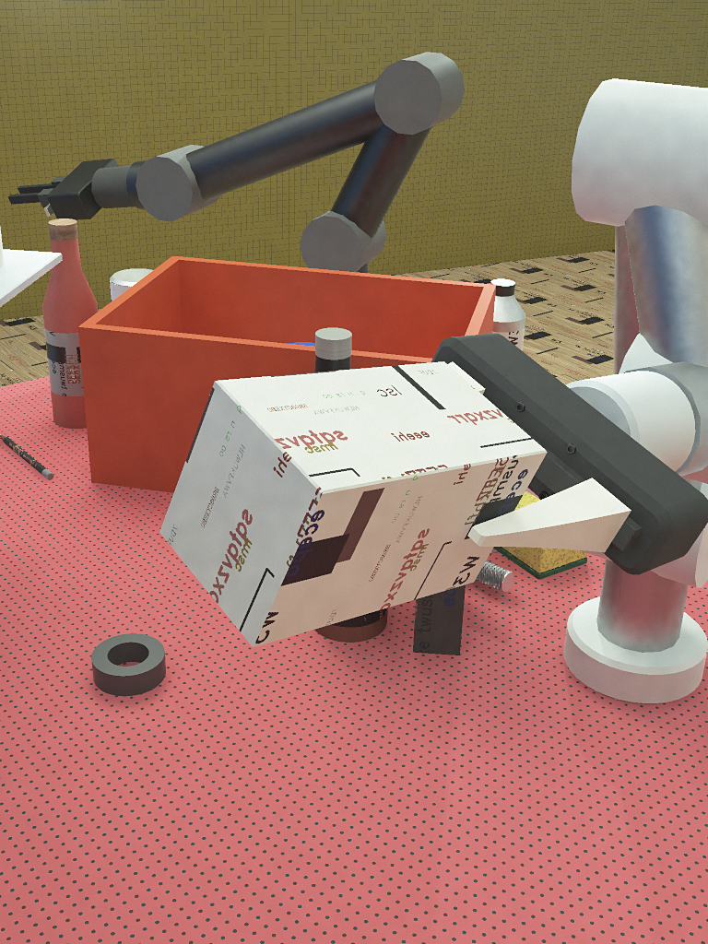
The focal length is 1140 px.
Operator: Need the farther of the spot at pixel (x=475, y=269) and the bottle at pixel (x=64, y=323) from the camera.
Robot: spot at pixel (x=475, y=269)
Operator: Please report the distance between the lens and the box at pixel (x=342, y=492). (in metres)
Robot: 0.39
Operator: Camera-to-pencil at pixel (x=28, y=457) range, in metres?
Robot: 1.22
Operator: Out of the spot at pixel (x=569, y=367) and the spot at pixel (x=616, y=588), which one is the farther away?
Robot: spot at pixel (x=569, y=367)
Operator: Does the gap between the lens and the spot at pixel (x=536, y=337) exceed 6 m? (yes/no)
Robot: no
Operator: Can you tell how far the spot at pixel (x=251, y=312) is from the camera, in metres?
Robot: 1.34
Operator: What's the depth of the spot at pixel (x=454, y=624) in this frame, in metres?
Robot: 0.92
